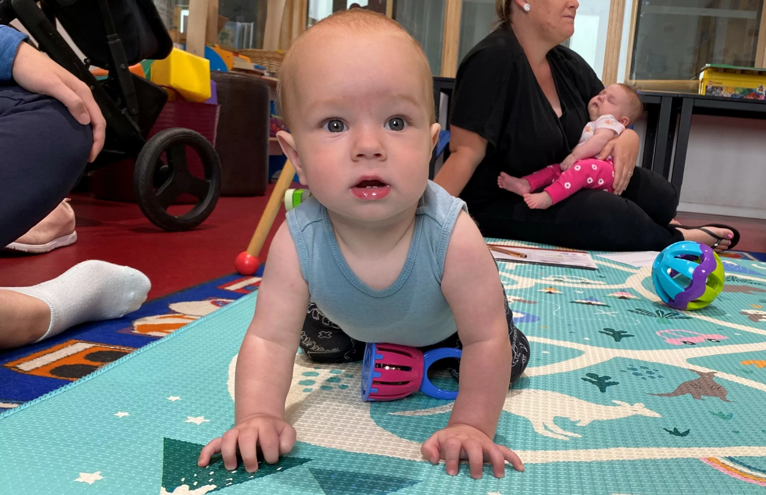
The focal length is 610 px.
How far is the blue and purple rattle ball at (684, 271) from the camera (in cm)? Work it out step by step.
Edges: (651, 275), (724, 275)
Physical size ~ 12.9 cm
Size in the image = 724 - 651 = 73 px
Distance = focal length * physical size / size in the image = 610 * 12.9 / 73 = 107.8 cm
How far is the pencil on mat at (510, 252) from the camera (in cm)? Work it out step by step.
Edges: (488, 246), (526, 256)
Physical size ~ 9.6 cm
Size in the image = sqrt((526 - 488)**2 + (256 - 246)**2) = 39 px
Distance = focal length * physical size / size in the image = 610 * 9.6 / 39 = 150.2 cm
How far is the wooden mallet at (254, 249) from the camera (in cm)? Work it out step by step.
Edges: (294, 168), (241, 274)
Physical size ~ 24.8 cm
Size in the image = sqrt((294 - 241)**2 + (274 - 168)**2) = 119 px
Distance = focal length * physical size / size in the image = 610 * 24.8 / 119 = 127.1 cm
